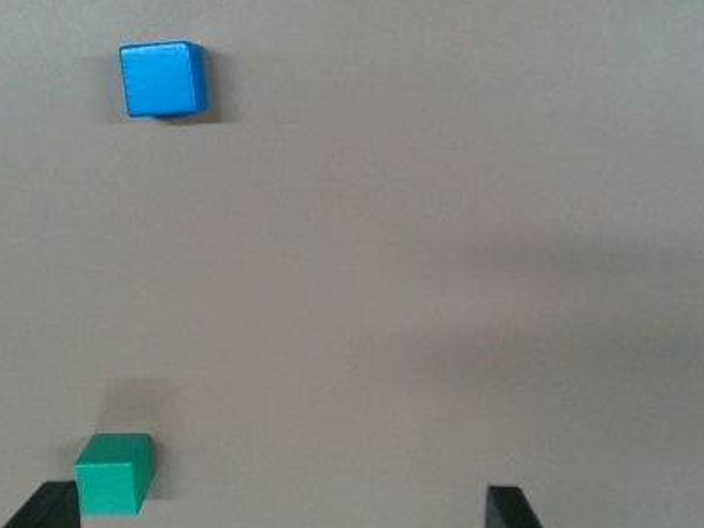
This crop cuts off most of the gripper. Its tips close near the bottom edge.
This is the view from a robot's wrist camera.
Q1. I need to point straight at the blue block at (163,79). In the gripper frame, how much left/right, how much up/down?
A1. Shift 10.8 cm to the left and 14.3 cm up.

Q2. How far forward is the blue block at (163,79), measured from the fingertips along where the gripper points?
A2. Roughly 34.2 cm.

